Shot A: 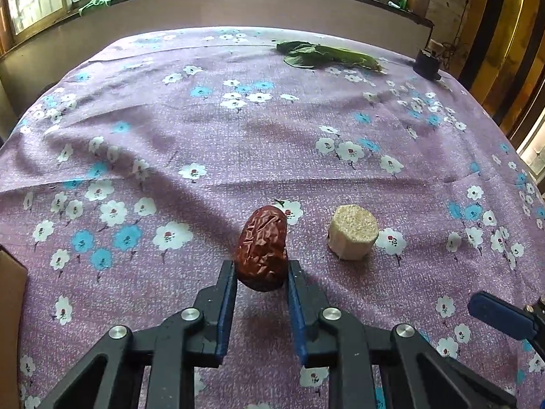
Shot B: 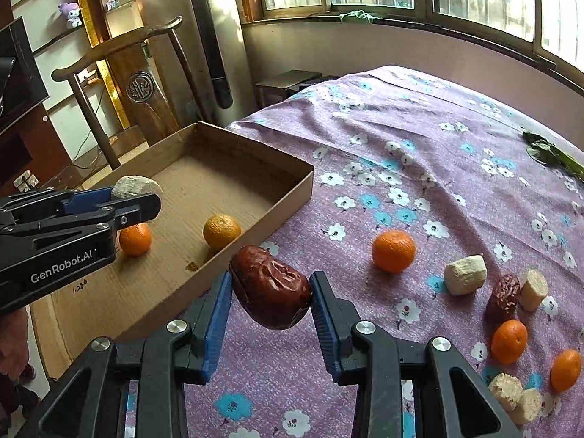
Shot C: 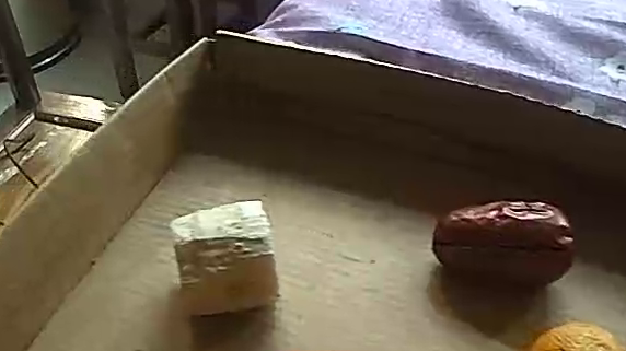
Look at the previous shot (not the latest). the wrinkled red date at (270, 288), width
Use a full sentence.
The real width of the wrinkled red date at (270, 288) is roughly 2.9 cm.

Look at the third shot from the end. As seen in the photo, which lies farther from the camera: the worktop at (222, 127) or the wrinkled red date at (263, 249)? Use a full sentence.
Depth comparison of the worktop at (222, 127) and the wrinkled red date at (263, 249): the farther is the worktop.

